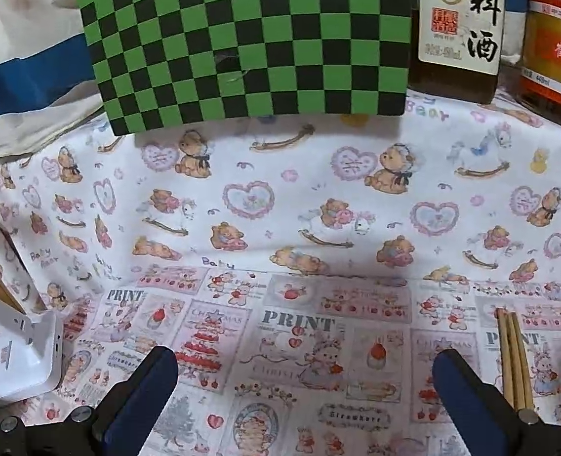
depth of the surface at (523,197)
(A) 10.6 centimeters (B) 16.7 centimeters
B
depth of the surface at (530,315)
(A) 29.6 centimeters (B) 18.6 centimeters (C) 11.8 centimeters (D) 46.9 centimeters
B
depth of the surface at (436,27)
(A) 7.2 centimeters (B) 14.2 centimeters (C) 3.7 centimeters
B
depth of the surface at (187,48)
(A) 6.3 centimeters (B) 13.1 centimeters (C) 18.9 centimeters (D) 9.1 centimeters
B
